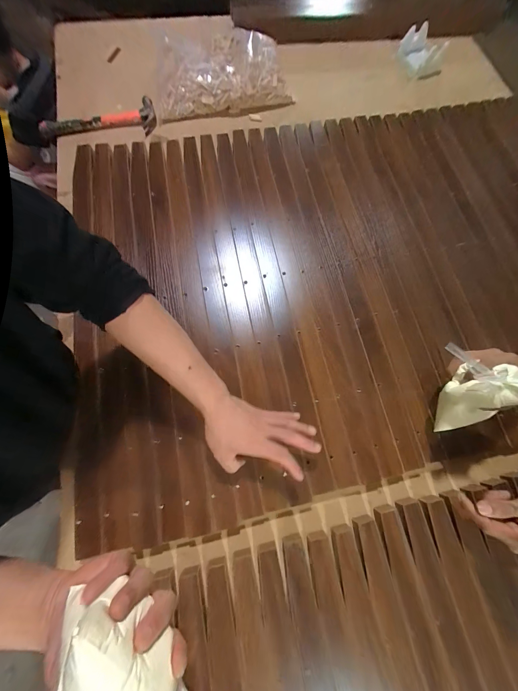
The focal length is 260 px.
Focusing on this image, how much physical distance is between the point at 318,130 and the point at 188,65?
0.336 metres

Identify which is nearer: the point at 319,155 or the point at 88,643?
the point at 88,643

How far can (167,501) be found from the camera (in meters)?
0.397

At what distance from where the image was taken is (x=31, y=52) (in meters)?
0.935

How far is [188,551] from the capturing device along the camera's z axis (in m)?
0.397

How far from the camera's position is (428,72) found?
764mm

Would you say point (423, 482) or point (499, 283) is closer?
point (423, 482)

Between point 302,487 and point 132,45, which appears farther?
point 132,45

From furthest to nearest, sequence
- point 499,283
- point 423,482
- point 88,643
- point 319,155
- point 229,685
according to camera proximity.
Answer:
point 319,155, point 499,283, point 423,482, point 229,685, point 88,643

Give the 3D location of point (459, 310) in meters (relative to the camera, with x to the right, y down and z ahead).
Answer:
(0.400, -0.069, 0.514)

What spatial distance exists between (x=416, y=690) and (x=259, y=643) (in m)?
0.208

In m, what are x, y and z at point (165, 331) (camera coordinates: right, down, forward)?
(-0.124, -0.018, 0.342)

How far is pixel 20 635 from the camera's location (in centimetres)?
25.6

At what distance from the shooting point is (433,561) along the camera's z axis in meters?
0.393

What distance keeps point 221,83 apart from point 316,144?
0.871 feet

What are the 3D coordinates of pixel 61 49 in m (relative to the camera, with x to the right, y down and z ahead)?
(-0.532, -0.799, 0.695)

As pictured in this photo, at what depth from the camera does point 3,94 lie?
101.0 centimetres

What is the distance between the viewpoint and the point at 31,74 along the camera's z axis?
0.974 meters

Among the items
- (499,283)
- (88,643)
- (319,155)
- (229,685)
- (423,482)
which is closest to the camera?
(88,643)

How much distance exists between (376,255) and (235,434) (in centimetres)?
45.6

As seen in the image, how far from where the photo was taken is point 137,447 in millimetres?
419

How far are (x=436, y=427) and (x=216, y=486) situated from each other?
36.6 cm

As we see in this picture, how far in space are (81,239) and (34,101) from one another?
1318 millimetres
